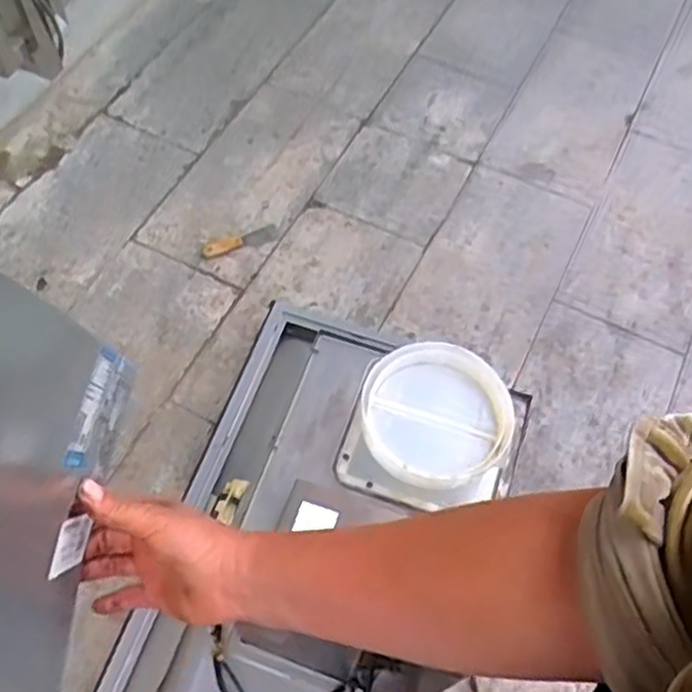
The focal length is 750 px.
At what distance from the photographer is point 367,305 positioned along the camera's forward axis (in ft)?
5.55

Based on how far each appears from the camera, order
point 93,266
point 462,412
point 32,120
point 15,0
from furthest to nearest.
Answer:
1. point 32,120
2. point 93,266
3. point 15,0
4. point 462,412

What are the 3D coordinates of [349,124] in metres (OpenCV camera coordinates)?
(0.010, -0.639, 2.154)

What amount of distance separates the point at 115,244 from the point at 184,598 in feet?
4.73

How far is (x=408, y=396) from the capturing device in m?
0.94

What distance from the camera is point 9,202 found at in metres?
1.84

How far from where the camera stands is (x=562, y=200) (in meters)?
1.96

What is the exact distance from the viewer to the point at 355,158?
2.06 metres

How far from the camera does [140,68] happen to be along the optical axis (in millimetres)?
2279

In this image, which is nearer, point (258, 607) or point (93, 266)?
point (258, 607)

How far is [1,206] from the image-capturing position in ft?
6.02

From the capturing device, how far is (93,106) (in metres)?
2.17

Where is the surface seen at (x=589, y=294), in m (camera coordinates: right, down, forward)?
(0.587, -0.125, 1.796)

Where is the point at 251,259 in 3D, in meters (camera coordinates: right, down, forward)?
(-0.222, -0.203, 1.743)

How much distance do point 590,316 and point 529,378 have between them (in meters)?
0.27

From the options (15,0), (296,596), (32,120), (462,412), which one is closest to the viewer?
(296,596)

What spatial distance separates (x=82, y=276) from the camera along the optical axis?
1.70 metres

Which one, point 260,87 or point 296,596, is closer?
point 296,596

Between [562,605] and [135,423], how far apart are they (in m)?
1.24

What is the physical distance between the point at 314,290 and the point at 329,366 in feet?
2.26

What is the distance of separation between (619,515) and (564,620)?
0.08 metres

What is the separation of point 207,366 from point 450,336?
0.53 meters
